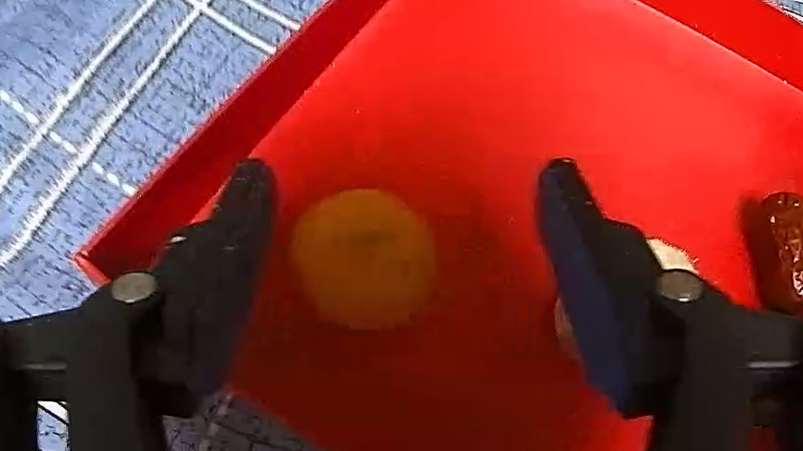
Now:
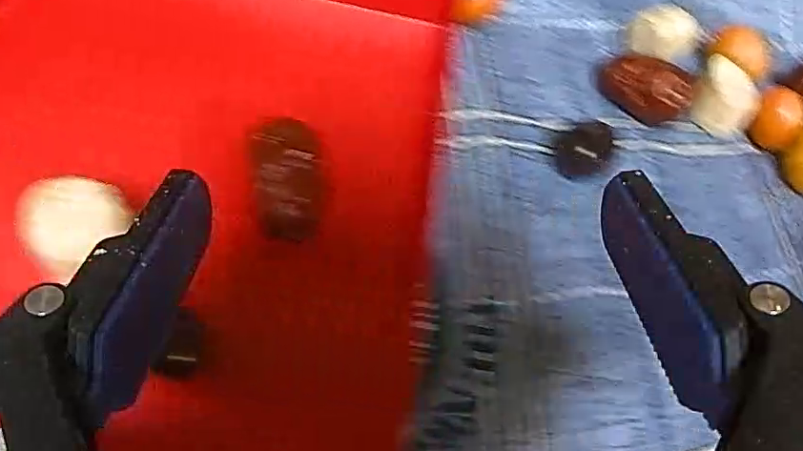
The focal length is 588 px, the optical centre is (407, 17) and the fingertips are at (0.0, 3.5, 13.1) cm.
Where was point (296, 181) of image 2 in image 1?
out of view
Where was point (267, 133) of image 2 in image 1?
[772, 207]
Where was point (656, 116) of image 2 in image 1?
out of view
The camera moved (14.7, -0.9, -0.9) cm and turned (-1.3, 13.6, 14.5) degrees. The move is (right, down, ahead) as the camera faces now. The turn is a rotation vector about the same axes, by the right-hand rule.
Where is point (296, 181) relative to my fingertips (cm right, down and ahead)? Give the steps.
Same point in image 1: out of view, so can't triangulate
Depth by eye ≈ 18.8 cm
Right of the camera ≈ -3.7 cm
Down from the camera ≈ 5.5 cm
Offset = (right, down, depth) − fingertips = (-3.7, 5.5, 18.8) − (0.0, 3.5, 13.1) = (-3.7, 2.0, 5.7) cm
If I closed now, would that point be between the fingertips? no
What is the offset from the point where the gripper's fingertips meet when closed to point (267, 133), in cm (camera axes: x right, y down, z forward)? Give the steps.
Same point in image 1: (772, 207)
Lens distortion: too large to triangulate
Depth by eye ≈ 20.0 cm
Right of the camera ≈ -4.9 cm
Down from the camera ≈ 4.1 cm
Offset = (right, down, depth) − fingertips = (-4.9, 4.1, 20.0) − (0.0, 3.5, 13.1) = (-4.9, 0.6, 6.9) cm
If I closed now, would that point be between the fingertips? no
